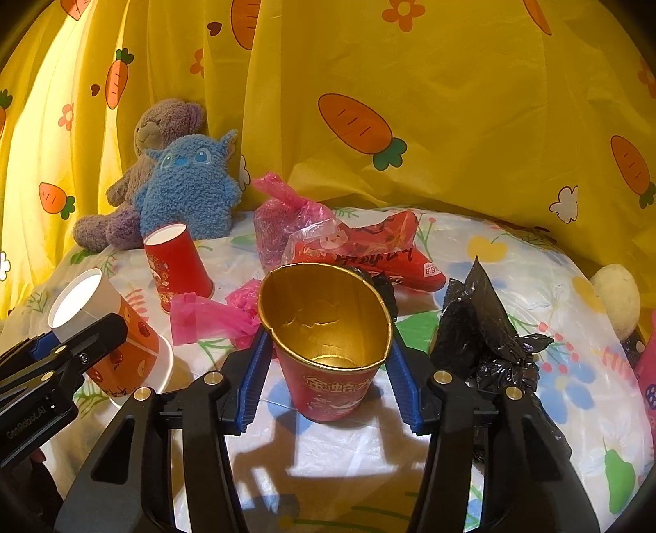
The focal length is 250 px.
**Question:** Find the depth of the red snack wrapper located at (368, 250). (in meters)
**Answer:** 0.189 m

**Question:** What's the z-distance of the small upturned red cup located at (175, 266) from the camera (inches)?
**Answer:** 8.7 in

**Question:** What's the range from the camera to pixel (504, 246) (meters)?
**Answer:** 0.300 m

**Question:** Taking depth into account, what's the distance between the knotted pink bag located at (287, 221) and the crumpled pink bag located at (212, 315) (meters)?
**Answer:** 0.142 m

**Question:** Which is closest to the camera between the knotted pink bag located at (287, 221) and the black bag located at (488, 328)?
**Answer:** the black bag

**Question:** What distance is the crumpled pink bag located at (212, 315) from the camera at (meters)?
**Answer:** 0.160 m

